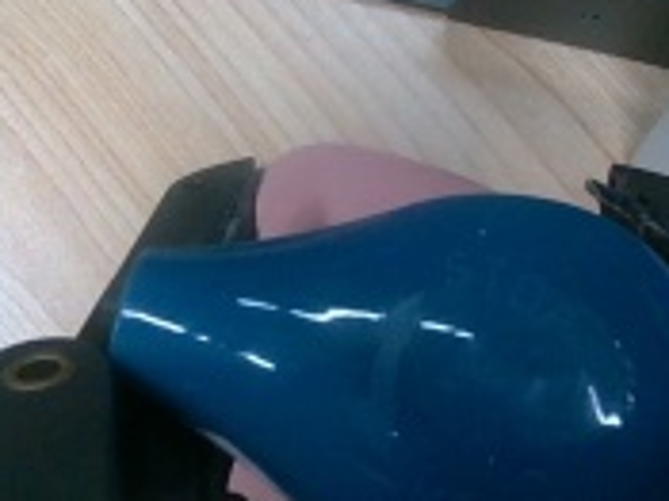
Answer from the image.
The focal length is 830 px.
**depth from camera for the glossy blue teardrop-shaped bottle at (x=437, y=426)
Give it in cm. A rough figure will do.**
The glossy blue teardrop-shaped bottle at (x=437, y=426) sits about 7 cm away.

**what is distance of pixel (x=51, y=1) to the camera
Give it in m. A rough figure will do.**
0.21 m or so.

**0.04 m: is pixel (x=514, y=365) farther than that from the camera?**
yes

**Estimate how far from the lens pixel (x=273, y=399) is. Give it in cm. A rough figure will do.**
Close to 7 cm.

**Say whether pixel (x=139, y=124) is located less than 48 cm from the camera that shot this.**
yes

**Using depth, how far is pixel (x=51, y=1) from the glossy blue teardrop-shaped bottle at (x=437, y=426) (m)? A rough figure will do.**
That's roughly 0.18 m.

